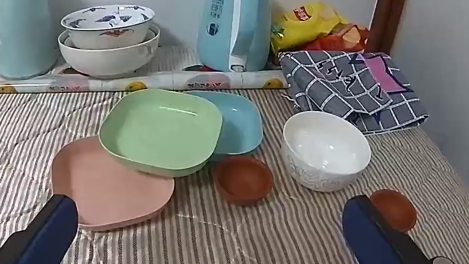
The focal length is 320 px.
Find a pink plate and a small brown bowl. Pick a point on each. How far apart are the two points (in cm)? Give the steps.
Pink plate: pixel (111, 196), depth ~ 35.8 cm
Small brown bowl: pixel (243, 180), depth ~ 39.2 cm
Gap across the image ~ 16.0 cm
Depth gap = 39.2 - 35.8 = 3.4 cm
Distance = sqrt(gap across the image**2 + depth gap**2) = sqrt(16.0**2 + 3.4**2) = 16.4 cm
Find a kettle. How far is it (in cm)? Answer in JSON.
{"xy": [25, 43], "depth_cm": 51.7}
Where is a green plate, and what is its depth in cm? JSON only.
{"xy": [157, 131], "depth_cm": 41.5}
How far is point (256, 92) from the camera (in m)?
0.58
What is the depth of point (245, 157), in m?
0.40
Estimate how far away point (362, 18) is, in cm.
77.4
